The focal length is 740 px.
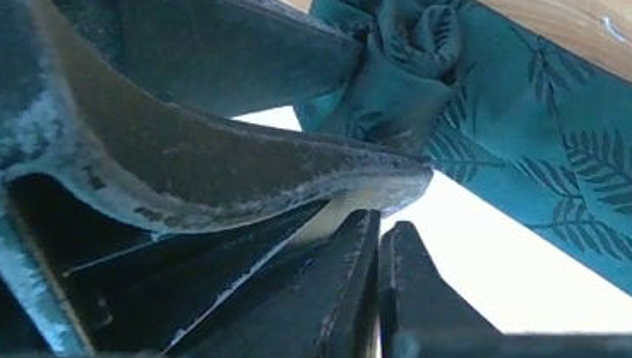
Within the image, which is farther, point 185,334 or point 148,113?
point 185,334

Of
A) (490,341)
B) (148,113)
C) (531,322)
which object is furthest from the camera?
(531,322)

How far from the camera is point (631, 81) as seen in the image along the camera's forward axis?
159mm

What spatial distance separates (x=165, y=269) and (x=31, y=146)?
0.230 ft

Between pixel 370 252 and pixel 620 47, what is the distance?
0.077m

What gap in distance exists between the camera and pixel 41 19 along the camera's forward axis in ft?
0.210

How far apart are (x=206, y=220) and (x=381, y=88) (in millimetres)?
86

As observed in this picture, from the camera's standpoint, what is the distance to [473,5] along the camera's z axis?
17.3 cm

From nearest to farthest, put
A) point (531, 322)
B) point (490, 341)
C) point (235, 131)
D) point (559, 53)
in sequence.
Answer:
point (490, 341), point (235, 131), point (559, 53), point (531, 322)

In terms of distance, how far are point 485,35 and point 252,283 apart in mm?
82

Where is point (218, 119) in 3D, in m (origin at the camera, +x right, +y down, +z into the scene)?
(-0.014, -0.009, 0.108)

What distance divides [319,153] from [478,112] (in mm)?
61

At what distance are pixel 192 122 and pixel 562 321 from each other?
13.2 centimetres

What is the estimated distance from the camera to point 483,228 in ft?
0.650

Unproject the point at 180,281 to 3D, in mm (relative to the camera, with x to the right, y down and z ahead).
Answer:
(-22, 17, 127)

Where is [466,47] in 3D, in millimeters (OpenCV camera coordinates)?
(37, -32, 173)

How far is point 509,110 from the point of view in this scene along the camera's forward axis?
17.0 centimetres

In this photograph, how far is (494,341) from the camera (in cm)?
3.4

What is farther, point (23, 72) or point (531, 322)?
point (531, 322)

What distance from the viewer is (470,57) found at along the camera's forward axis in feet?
0.568

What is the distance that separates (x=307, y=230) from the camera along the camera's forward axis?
0.141m

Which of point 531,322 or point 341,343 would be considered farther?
point 531,322

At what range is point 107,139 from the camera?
0.218 ft
